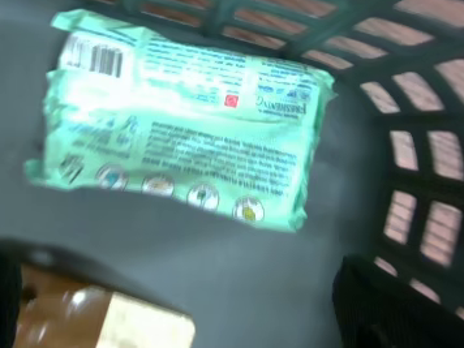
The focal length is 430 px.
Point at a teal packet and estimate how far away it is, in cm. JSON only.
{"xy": [185, 121], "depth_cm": 17.2}
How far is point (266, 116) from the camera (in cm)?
16.7
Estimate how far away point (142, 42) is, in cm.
17.1
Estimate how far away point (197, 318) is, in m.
0.198
